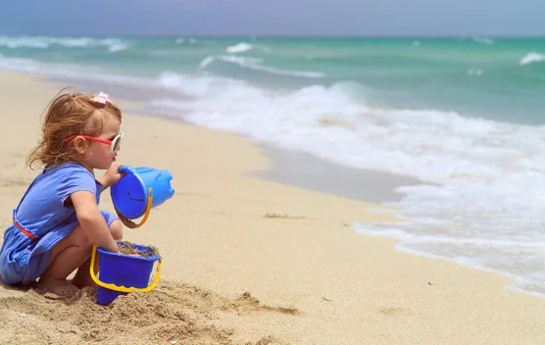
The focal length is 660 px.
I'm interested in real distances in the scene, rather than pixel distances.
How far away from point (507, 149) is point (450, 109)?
4.43 metres

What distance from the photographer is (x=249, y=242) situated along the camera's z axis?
393 cm

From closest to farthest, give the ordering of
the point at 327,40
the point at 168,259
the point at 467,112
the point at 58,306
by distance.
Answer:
the point at 58,306 → the point at 168,259 → the point at 467,112 → the point at 327,40

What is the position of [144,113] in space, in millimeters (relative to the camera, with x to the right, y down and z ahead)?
(-1949, -904, 10019)

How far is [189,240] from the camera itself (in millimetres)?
3850

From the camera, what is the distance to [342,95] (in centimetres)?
1349

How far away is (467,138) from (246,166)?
10.7 ft

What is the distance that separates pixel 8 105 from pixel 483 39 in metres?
68.3

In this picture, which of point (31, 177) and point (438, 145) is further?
point (438, 145)

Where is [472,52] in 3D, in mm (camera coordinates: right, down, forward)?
(11123, -6664, 36690)

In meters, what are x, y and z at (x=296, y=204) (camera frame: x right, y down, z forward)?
(0.19, 0.25, 5.13)

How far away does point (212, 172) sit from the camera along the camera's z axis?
20.1 ft

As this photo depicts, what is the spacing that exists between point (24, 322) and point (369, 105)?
34.8 feet

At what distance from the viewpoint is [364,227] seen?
4526mm

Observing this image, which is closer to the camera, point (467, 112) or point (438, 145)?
point (438, 145)

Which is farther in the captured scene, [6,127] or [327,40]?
[327,40]

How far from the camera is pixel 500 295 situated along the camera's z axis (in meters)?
3.32

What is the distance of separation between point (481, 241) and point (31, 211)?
283 centimetres

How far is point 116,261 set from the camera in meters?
2.43

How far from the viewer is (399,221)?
4.70 m

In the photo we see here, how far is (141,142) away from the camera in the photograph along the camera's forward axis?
727 cm

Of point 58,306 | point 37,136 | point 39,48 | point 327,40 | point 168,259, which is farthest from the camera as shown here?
point 327,40

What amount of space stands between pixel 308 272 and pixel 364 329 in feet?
2.59
